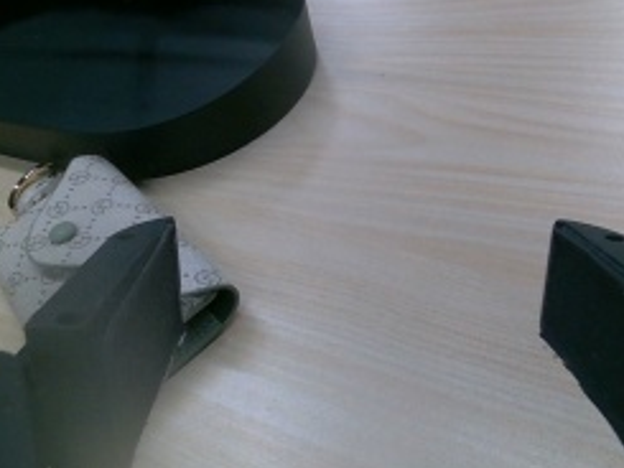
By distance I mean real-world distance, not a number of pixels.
The spot at pixel <276, 448> and the spot at pixel <350, 398> are 2.7 cm apart.
The spot at pixel <424, 232> and the spot at pixel <1, 204> differ in depth, and the closer of them is the spot at pixel <424, 232>.
The distance from the camera to the spot at pixel <350, 398> is 17.1 cm.
Measured in 3D, the distance from the spot at pixel <266, 103> to the spot at pixel <546, 357> is 15.8 cm.
In this photo, of the spot at pixel <276, 448> and the spot at pixel <266, 103>, the one closer to the camera is the spot at pixel <276, 448>.
Looking through the camera, the spot at pixel <240, 169> is about 24.8 cm away.
By my estimate, the spot at pixel <546, 357> is 16.5 cm from the camera.
